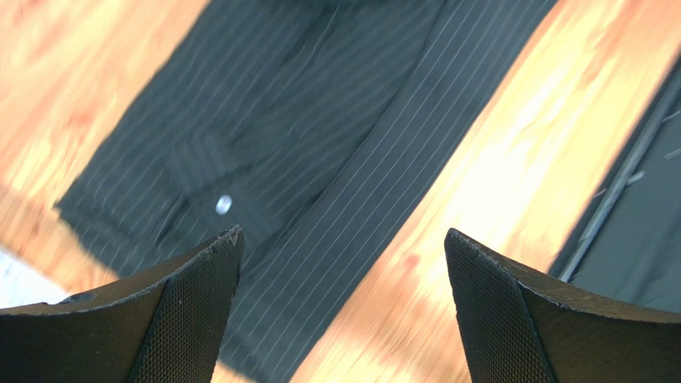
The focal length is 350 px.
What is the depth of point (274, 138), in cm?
32.6
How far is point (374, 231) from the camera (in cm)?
32.7
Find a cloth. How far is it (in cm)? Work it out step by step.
Position in the image: (291, 129)
Edges: (188, 35), (417, 202)
Apparent size = √((417 − 188)² + (202 − 35)²) = 283 px
Physical size ≈ 27.1 cm
Depth = focal length × physical size / apparent size = 350 × 27.1 / 283 = 33.5 cm
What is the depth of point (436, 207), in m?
0.334
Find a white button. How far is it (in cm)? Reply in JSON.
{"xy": [223, 205], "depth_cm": 32.0}
